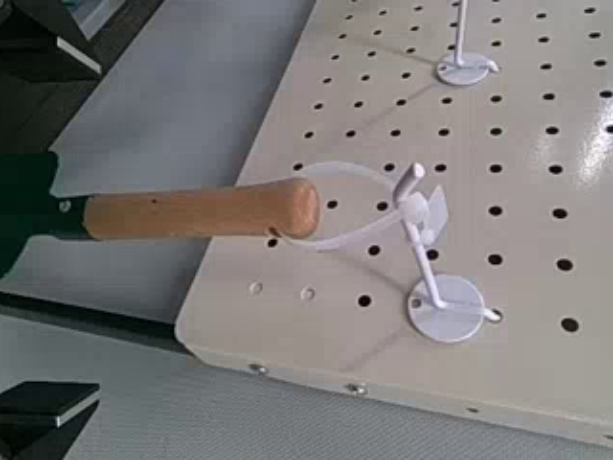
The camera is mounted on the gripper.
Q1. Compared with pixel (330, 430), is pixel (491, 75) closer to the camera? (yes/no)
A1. No

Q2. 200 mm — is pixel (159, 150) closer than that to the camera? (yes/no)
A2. No

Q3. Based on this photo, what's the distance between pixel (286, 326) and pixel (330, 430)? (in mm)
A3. approx 54 mm

